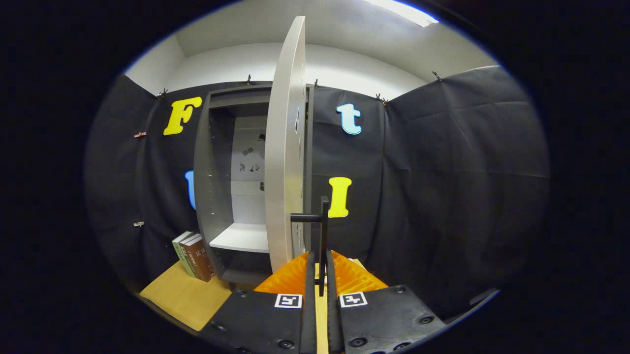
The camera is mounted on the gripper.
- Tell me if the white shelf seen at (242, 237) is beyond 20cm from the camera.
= Yes
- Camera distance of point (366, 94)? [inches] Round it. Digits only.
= 45
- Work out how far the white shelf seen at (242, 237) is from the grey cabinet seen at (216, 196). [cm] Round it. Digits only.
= 21
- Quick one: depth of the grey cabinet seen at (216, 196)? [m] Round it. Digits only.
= 0.56
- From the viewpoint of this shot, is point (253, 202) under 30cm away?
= No
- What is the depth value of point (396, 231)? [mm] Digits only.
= 1023
